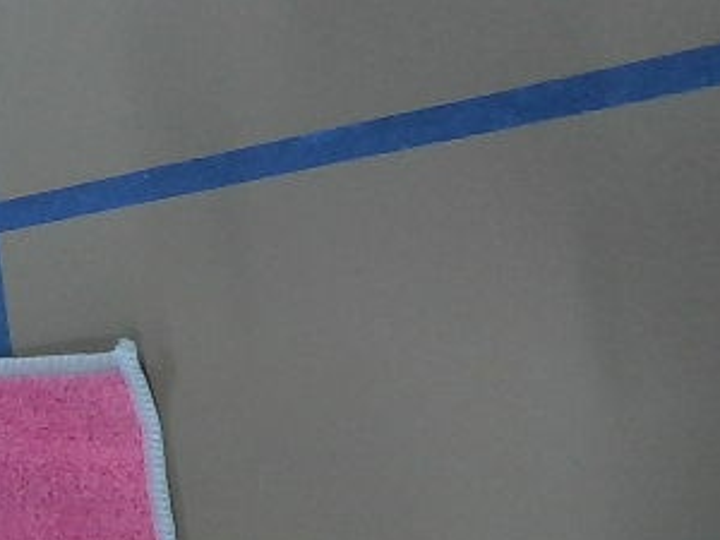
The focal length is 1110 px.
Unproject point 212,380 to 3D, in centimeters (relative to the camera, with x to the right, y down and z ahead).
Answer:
(-4.5, 3.3, 33.5)

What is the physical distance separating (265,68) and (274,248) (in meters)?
0.05

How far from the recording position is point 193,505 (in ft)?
1.12

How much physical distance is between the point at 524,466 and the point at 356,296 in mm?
66

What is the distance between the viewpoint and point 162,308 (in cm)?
34.1

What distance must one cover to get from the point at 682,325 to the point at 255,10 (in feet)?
0.49

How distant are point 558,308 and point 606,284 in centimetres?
1.4

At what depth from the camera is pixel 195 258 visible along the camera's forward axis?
33.5 centimetres

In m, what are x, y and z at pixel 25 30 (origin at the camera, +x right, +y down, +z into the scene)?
(-0.108, -0.078, 0.356)

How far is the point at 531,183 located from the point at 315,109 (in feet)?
0.22

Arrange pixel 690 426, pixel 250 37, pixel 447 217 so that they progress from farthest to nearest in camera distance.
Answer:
pixel 250 37 → pixel 447 217 → pixel 690 426

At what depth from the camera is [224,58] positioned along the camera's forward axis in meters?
0.33

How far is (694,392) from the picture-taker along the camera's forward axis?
280mm

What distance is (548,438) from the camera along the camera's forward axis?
0.970 ft

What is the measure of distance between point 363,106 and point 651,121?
0.260 ft

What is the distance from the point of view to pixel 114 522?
345 mm

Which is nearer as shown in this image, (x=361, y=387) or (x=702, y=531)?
(x=702, y=531)

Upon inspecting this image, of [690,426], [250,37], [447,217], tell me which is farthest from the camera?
[250,37]

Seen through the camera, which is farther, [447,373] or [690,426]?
[447,373]

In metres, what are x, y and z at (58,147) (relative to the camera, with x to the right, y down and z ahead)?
(-0.096, -0.039, 0.352)

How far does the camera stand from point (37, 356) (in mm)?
356

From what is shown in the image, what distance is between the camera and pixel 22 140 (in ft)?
1.18

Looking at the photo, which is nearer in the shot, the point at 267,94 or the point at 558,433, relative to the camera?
the point at 558,433
